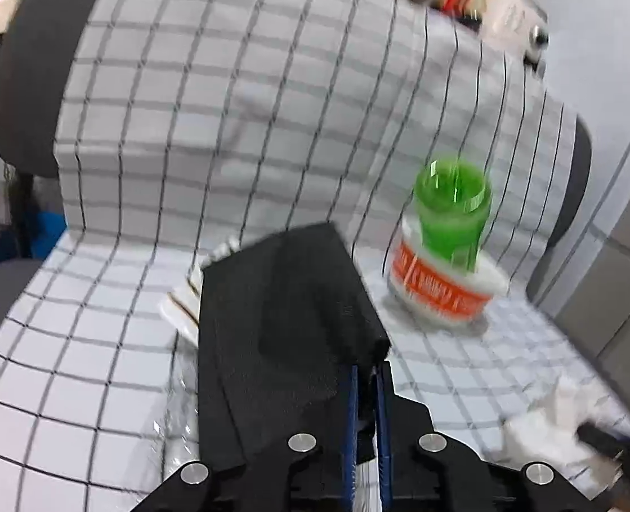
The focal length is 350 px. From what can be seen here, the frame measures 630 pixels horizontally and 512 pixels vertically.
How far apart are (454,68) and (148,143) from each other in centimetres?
34.9

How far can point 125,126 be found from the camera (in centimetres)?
27.6

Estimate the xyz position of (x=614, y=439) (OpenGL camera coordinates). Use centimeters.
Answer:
(18.7, -11.4, -13.4)

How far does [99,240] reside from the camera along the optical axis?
1.112ft

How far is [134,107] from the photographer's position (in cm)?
27.3

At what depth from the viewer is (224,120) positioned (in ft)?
0.991

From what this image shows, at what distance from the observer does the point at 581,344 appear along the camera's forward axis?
1.359 feet

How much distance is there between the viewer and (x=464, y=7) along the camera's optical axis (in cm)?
50.7

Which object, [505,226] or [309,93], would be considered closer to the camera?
[309,93]

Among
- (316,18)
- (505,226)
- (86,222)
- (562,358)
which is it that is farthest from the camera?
(505,226)

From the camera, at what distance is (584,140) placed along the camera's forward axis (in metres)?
0.441

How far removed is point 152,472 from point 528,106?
58.4 centimetres

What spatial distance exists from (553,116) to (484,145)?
16.7 centimetres

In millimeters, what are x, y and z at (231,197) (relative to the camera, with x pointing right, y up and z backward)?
(-87, 60, -347)

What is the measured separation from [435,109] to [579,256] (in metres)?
0.454

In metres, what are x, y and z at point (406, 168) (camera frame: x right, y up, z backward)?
(0.104, 0.103, -0.386)

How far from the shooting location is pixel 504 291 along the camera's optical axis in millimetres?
339

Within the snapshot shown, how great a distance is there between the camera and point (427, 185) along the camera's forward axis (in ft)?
0.895

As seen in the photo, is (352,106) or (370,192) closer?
(352,106)

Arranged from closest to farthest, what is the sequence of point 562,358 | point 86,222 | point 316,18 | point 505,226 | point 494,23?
1. point 316,18
2. point 86,222
3. point 562,358
4. point 505,226
5. point 494,23

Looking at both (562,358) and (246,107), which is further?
(562,358)

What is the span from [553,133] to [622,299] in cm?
58.4

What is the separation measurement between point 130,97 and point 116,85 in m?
0.020
